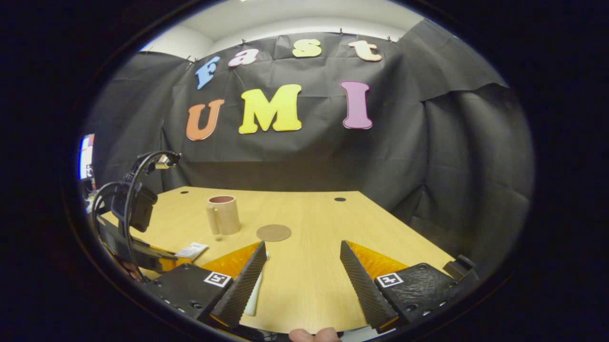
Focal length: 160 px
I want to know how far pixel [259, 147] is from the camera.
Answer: About 30.4 inches
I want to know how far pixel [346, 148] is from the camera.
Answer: About 29.1 inches
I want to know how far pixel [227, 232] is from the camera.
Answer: About 12.7 inches
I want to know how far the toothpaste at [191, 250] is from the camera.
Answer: About 8.4 inches
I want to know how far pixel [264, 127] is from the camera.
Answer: About 30.2 inches
